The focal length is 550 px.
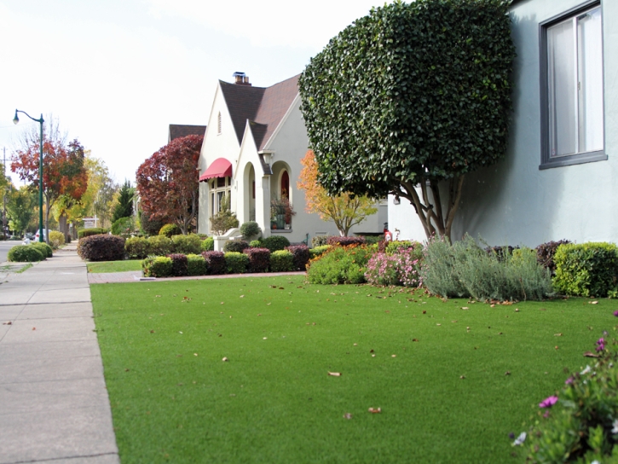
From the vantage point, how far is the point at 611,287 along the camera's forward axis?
9430 millimetres

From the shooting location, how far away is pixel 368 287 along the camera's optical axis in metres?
12.8

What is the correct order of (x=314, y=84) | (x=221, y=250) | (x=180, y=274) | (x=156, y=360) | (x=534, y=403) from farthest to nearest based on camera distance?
(x=221, y=250) → (x=180, y=274) → (x=314, y=84) → (x=156, y=360) → (x=534, y=403)

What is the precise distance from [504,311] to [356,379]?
432cm

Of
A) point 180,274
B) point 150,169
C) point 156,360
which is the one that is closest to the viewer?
point 156,360

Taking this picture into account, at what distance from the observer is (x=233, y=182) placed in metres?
29.2

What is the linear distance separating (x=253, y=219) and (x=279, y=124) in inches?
202

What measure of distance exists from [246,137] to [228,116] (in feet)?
10.4

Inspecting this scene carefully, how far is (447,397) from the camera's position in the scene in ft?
14.7

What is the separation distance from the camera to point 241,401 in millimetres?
4508

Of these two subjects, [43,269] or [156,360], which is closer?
[156,360]

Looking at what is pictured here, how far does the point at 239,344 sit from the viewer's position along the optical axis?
6.59 m

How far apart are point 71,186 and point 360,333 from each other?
32.0 metres

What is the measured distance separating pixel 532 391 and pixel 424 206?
997 centimetres

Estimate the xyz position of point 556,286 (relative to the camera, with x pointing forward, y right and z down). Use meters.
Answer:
(9.91, 4.42, 0.97)

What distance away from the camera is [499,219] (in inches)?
508

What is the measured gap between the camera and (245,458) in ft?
11.5

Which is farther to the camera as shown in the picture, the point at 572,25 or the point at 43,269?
the point at 43,269

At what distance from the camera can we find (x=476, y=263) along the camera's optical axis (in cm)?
989

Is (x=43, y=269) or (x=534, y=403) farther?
(x=43, y=269)

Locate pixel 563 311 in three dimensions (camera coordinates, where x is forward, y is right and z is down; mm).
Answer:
(8219, 3766, 1182)

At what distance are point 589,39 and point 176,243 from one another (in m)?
18.8

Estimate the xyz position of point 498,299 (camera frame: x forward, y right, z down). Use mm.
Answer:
(9594, 3275, 1173)
